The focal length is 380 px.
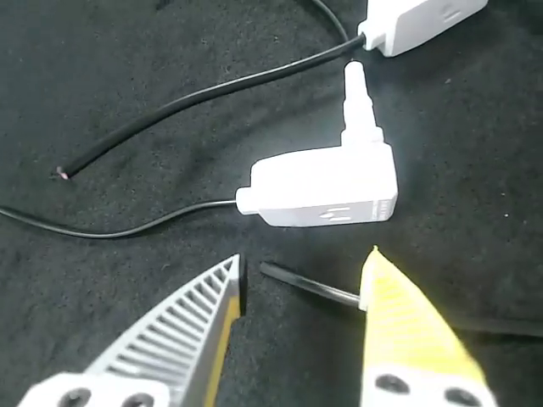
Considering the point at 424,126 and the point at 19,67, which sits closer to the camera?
the point at 424,126

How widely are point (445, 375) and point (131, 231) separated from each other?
5.57 inches

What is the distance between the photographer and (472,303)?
5.47 inches

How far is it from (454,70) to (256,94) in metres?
0.088

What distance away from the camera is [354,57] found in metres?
0.176

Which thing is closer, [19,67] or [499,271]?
[499,271]

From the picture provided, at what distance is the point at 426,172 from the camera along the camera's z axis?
0.156 meters

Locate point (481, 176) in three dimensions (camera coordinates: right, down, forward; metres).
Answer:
(0.082, -0.011, 0.150)

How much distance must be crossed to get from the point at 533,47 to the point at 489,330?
11.7cm

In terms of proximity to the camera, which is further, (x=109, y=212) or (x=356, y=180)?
(x=109, y=212)

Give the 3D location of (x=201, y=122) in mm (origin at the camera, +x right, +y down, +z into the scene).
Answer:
(-34, -40, 187)

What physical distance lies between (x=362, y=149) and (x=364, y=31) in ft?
0.185

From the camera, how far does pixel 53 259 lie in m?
0.184

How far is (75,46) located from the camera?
0.219 m

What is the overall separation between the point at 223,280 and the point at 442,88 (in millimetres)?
123

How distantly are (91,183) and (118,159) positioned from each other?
0.058 feet

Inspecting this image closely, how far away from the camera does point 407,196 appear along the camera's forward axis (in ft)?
0.507

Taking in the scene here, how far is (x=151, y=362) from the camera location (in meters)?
0.083

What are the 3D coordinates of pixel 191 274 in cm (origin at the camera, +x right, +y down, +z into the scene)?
(-3.5, 3.0, 16.6)

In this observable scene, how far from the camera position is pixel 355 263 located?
152mm

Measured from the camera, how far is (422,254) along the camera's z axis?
14.7cm
